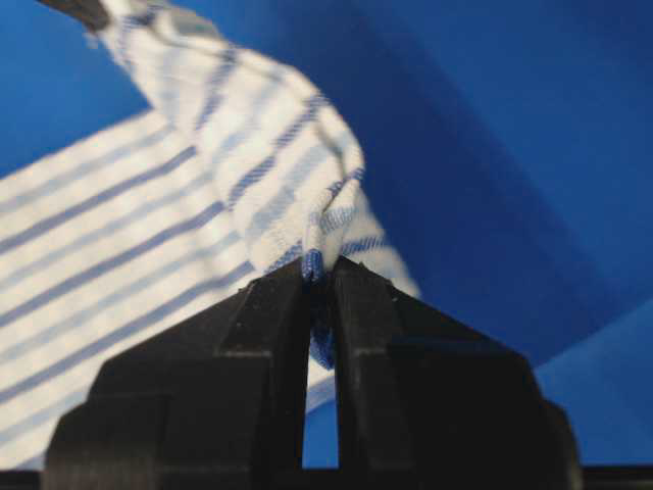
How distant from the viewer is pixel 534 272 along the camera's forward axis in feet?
0.77

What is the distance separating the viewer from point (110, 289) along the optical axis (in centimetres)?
24.5

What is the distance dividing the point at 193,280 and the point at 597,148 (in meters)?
0.16

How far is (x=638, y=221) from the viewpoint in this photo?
0.24 m

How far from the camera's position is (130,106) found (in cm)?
27.5

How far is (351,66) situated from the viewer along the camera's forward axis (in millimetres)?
271

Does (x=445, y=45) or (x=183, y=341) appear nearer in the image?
(x=183, y=341)

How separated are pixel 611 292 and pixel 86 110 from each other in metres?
0.22

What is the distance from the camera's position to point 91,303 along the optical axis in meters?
0.24

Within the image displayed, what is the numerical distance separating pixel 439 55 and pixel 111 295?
0.16 metres

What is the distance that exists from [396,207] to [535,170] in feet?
0.17

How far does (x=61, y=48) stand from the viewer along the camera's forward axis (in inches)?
11.39

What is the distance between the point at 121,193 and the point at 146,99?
45 mm

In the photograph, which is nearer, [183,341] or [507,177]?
[183,341]

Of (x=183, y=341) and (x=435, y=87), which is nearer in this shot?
(x=183, y=341)

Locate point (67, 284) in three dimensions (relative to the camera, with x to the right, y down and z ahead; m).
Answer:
(-0.095, 0.011, 0.247)

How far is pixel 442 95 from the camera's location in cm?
26.2

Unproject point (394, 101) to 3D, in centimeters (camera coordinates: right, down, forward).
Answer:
(2.9, -6.1, 26.3)

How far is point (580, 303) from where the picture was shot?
0.23 m

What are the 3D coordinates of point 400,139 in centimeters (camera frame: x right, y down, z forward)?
(3.0, -4.5, 25.7)

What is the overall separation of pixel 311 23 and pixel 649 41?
0.445 ft
